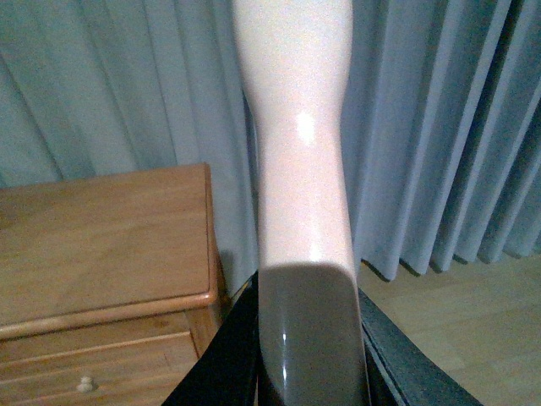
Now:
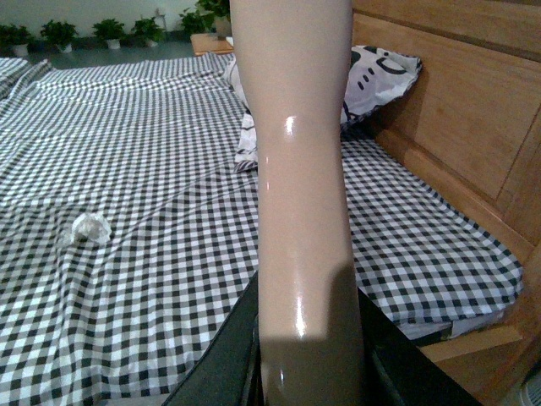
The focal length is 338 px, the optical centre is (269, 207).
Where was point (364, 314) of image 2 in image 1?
on the gripper
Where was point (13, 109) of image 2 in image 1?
out of view
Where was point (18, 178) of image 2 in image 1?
out of view
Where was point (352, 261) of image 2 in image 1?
on the gripper
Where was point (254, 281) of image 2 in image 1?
on the gripper
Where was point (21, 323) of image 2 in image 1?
out of view
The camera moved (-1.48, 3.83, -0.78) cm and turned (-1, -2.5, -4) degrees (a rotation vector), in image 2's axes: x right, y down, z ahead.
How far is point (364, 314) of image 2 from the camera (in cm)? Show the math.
In image 1: it moves with the camera, so can't triangulate
Depth by eye ≈ 7.9 cm
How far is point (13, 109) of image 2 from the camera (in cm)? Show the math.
In image 1: out of view, so can't triangulate
Depth by eye ≈ 102.1 cm
